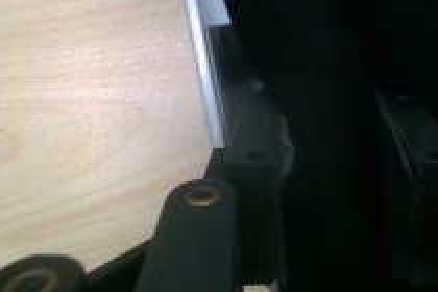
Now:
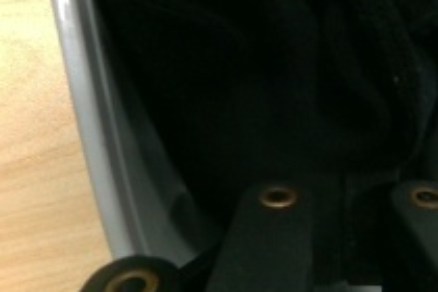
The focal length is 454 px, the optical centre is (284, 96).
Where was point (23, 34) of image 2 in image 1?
[135, 97]
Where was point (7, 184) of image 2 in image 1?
[121, 211]
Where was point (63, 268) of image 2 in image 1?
hidden
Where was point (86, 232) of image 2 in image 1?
hidden
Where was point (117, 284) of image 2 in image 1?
on the gripper
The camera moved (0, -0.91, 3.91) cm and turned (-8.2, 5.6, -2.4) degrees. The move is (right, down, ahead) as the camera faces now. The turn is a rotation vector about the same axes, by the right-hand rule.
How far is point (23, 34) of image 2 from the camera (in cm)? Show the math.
Same point in image 1: (135, 97)
Lens distortion: small
Corrected for the turn = (135, 97) rotated by (8.2, -5.6, 2.4) degrees = (83, 23)
Shift in x = 83 − 23 = 60 px
Pixels from centre = 83 − 284 = -201 px
Depth = (focal length × move right − pixels from centre × move ahead) ÷ shift = (454 × 0 − (-201) × 3.91) ÷ 60 = (0 − (-785.91)) ÷ 60 = 785.91 ÷ 60 = 13.1 cm
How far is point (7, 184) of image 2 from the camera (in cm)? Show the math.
Same point in image 1: (121, 211)
Lens distortion: small
Corrected for the turn = (121, 211) rotated by (8.2, -5.6, 2.4) degrees = (70, 139)
Shift in x = 70 − 7 = 63 px
Pixels from centre = 70 − 284 = -214 px
Depth = (focal length × move right − pixels from centre × move ahead) ÷ shift = (454 × 0 − (-214) × 3.91) ÷ 63 = (0 − (-836.74)) ÷ 63 = 836.74 ÷ 63 = 13.3 cm
